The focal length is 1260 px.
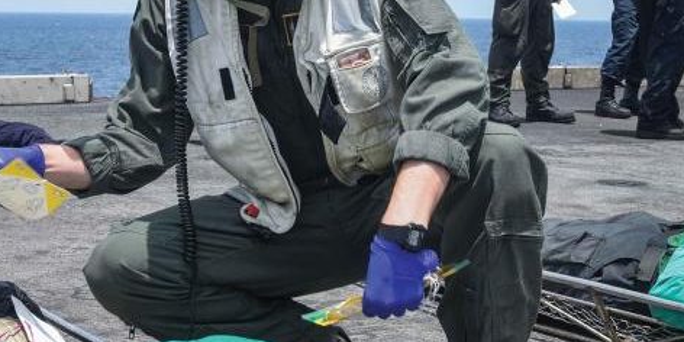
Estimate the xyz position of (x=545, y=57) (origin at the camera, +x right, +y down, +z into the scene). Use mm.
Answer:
(2198, -1230, 13766)

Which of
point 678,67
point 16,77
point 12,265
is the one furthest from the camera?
point 16,77

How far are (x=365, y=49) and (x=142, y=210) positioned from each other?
197 inches

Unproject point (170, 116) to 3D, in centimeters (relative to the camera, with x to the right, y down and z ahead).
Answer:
(-57, -18, 415)

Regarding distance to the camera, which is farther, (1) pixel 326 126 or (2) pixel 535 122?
(2) pixel 535 122

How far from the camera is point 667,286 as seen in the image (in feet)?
17.0

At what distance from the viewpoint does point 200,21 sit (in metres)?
3.96

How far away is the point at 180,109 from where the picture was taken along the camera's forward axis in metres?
4.05

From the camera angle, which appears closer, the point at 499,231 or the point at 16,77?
the point at 499,231

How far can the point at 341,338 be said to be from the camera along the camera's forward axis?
4392mm

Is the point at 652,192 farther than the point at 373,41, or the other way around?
the point at 652,192

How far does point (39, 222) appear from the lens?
7901mm

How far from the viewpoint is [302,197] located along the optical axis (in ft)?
13.5

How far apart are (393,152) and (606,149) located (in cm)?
841

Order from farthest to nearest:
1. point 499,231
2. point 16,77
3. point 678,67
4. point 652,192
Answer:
1. point 16,77
2. point 678,67
3. point 652,192
4. point 499,231

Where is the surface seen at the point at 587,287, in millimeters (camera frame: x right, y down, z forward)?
(981, 467, 5089)

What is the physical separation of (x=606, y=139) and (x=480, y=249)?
30.4 feet

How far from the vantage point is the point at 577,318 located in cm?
546

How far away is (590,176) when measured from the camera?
10148mm

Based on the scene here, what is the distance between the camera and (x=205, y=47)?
3946 millimetres

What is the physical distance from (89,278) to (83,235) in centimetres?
357

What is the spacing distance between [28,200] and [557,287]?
2783 millimetres

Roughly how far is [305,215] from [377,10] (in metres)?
0.71
